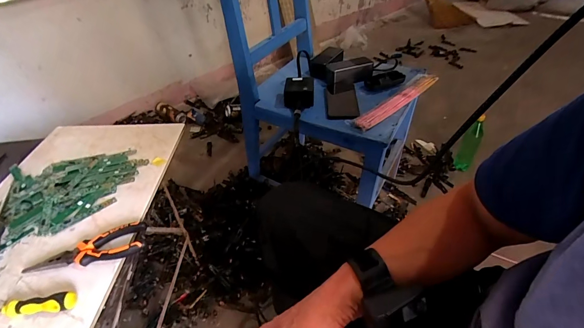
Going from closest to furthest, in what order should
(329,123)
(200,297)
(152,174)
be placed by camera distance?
(152,174) → (329,123) → (200,297)

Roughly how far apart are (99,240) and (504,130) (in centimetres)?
136.5

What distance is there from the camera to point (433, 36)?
1.356 metres

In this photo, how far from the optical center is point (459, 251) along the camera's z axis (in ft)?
1.156

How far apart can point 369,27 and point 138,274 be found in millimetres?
1310

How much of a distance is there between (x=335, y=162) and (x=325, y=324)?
79.9cm

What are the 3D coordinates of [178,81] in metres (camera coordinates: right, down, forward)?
(-0.498, -0.365, 1.367)

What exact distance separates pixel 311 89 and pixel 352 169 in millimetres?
435

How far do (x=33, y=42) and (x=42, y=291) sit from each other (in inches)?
40.31

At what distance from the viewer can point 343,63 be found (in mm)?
770

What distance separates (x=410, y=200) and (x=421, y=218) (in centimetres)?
66.4

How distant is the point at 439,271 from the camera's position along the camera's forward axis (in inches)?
13.77

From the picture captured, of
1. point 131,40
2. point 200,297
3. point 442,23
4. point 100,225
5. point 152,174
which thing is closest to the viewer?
point 100,225

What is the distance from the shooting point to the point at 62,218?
1.605 feet

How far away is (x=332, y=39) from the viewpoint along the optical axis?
1428 mm

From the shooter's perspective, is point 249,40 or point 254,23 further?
point 249,40

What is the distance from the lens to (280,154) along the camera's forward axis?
1161 millimetres

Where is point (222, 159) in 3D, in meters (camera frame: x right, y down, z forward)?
(-0.270, -0.018, 1.213)

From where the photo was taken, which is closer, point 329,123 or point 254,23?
point 329,123

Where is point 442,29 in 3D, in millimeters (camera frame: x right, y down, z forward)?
(654, -588, 1351)

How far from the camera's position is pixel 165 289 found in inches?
33.54

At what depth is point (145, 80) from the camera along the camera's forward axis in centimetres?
133.5

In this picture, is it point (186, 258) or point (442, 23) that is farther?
point (442, 23)
